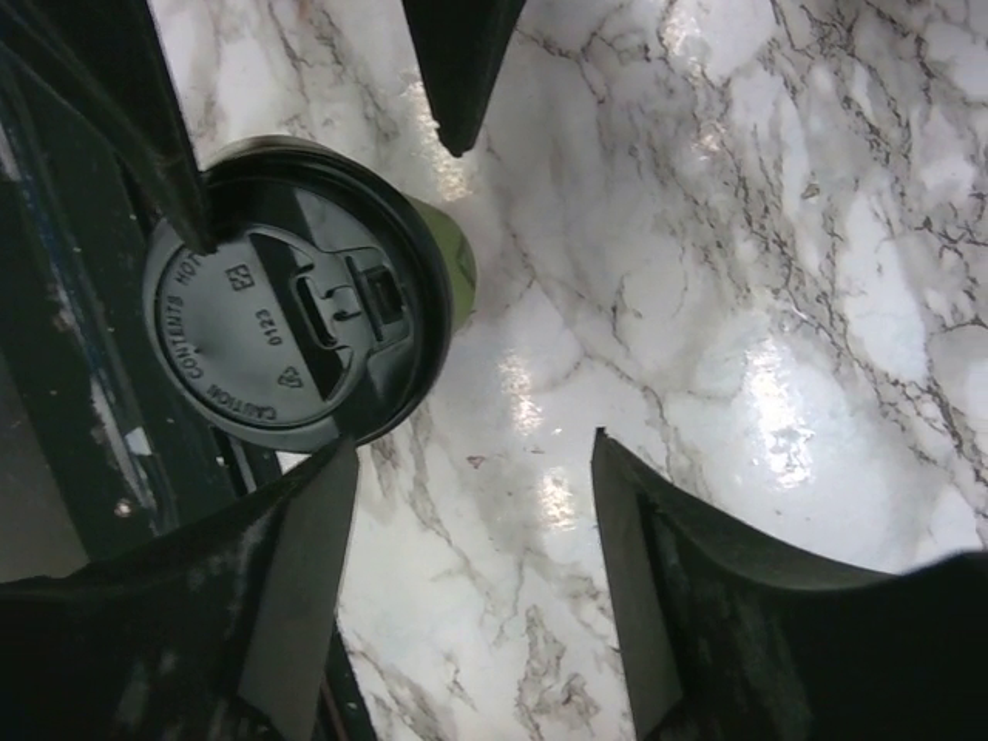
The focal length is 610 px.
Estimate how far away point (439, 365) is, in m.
0.175
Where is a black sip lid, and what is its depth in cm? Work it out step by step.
Pixel: (303, 335)
Edge pixels: (201, 412), (397, 192)
Size in pixels = sqrt((397 - 201)^2 + (412 - 192)^2) = 295 px
Actual size ≈ 8.4 cm
Distance from the camera = focal length * actual size / size in pixels = 610 * 8.4 / 295 = 17.4 cm
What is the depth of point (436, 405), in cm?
29.4
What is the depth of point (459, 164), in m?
0.267
